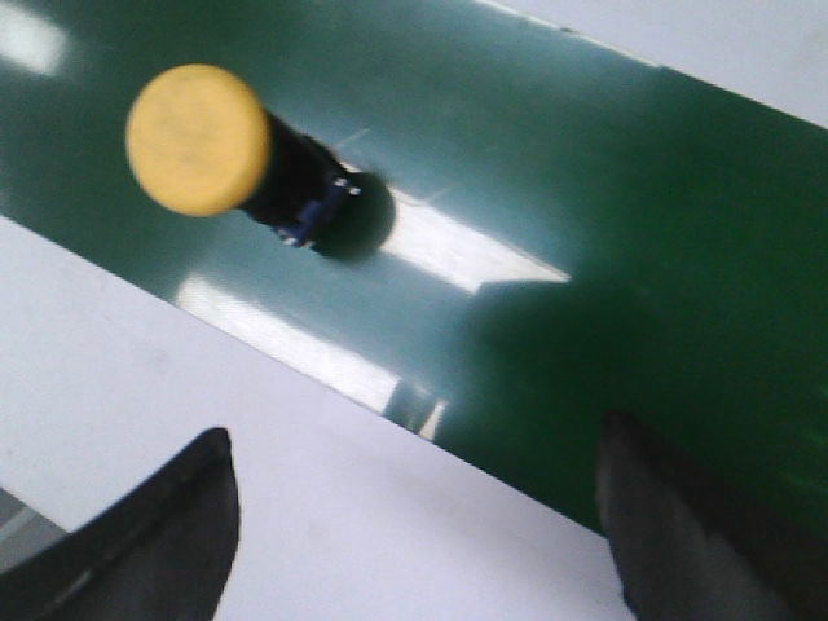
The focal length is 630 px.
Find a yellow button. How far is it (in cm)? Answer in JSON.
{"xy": [199, 148], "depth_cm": 14.7}
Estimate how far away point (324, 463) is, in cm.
29.7
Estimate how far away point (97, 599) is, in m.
0.07
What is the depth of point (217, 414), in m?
0.31
